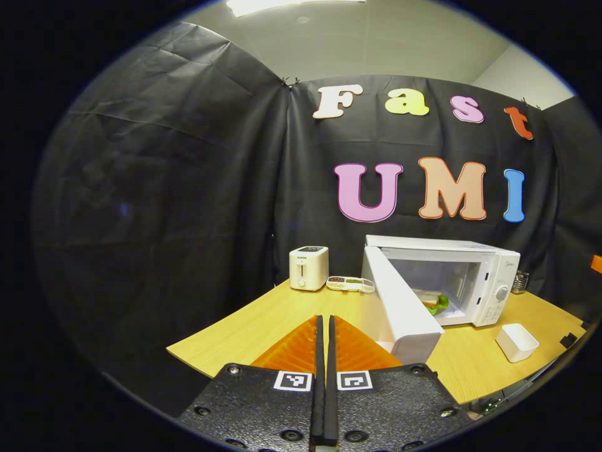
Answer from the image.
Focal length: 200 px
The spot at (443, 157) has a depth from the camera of 671 millimeters.
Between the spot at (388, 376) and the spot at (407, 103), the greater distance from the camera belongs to the spot at (407, 103).
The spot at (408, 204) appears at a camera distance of 752 millimeters.
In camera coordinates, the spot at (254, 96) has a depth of 759 millimeters.
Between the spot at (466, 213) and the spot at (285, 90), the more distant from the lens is the spot at (285, 90).
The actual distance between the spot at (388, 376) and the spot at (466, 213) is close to 893 millimeters.
